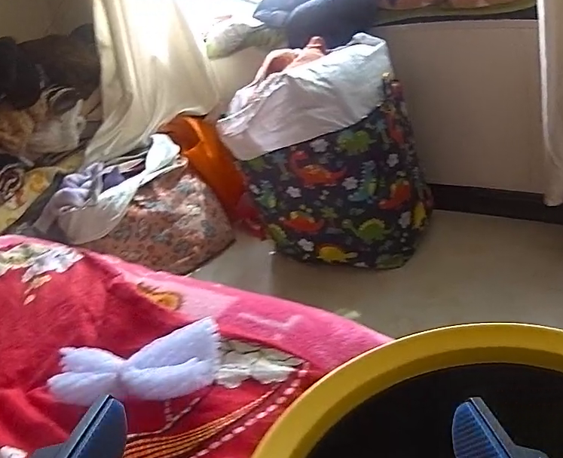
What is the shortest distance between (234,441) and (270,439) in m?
0.04

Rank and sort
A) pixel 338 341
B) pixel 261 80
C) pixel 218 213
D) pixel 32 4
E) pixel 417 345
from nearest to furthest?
pixel 417 345
pixel 338 341
pixel 261 80
pixel 218 213
pixel 32 4

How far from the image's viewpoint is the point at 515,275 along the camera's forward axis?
1131 mm

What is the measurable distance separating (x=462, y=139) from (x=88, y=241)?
1225mm

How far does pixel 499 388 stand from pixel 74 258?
536 mm

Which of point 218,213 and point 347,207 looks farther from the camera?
point 218,213

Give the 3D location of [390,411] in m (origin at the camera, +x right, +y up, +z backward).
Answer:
(0.071, -0.118, -0.279)

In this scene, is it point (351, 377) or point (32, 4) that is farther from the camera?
point (32, 4)

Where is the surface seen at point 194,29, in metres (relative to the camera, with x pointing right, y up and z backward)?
(-0.336, 0.776, -1.656)

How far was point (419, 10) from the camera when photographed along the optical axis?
48.93 inches

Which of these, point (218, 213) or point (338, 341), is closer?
point (338, 341)

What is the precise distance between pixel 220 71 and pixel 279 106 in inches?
30.11

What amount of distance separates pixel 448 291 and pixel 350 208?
0.34m

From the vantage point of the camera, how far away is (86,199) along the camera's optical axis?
142.8cm

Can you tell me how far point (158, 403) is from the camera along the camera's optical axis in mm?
322

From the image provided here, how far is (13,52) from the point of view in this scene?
1481 mm

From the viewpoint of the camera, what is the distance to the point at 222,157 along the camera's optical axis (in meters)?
1.75

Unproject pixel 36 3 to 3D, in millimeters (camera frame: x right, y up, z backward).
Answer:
(-1427, 1366, -2215)

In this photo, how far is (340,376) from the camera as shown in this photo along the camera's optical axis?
0.28 m

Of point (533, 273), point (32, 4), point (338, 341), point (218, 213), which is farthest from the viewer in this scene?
point (32, 4)

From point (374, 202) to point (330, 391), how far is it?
977mm

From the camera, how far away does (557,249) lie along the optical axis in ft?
3.85

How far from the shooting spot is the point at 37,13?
2229 millimetres
